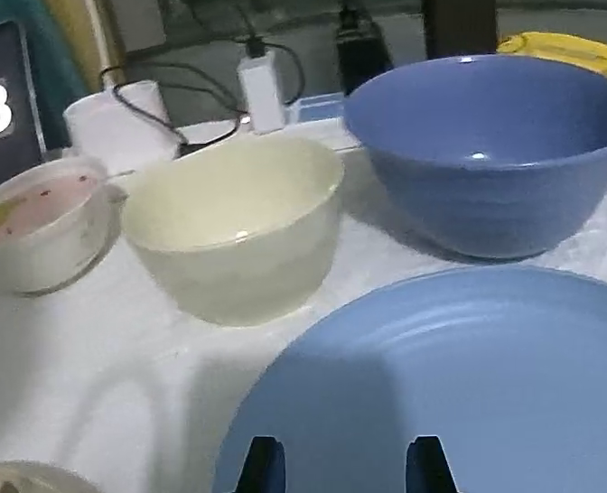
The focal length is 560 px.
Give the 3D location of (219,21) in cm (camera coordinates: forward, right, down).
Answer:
(61.8, -10.2, -26.8)

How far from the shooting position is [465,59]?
34.5 cm

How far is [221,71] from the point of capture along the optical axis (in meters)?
0.649

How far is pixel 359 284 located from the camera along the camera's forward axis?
0.306 meters

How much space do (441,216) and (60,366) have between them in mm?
225

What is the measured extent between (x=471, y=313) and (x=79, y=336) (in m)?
0.225

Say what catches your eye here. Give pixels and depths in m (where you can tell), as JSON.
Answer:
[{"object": "cream bowl", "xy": [244, 231]}, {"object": "pink-inside bowl", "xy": [36, 231]}, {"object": "dark blue bowl", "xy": [497, 159]}, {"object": "light blue plate", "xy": [533, 403], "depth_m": 0.206}]

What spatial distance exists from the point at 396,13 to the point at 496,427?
1.755ft

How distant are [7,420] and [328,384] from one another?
0.181m

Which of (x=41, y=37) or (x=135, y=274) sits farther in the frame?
(x=41, y=37)

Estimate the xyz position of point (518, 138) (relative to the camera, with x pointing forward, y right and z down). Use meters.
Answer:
(0.348, 0.141, -0.075)

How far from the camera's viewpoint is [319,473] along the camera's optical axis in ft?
0.660

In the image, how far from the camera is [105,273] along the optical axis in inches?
14.39

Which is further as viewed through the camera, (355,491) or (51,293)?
(51,293)

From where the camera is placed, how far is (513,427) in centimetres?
20.0

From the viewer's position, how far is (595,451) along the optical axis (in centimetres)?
18.0

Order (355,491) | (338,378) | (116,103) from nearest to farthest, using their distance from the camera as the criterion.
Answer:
(355,491)
(338,378)
(116,103)

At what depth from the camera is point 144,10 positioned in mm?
605
